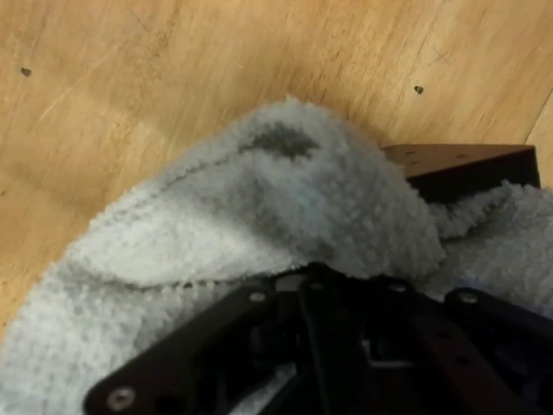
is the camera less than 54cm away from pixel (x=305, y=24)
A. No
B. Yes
B

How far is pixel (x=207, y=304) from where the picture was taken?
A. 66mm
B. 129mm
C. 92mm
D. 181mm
B

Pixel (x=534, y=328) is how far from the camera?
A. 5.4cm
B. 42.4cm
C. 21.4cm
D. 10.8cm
D

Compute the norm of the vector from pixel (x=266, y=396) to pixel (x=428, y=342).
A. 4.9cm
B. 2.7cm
A

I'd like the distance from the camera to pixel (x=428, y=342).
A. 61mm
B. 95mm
B

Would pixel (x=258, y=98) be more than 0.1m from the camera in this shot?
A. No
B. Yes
B

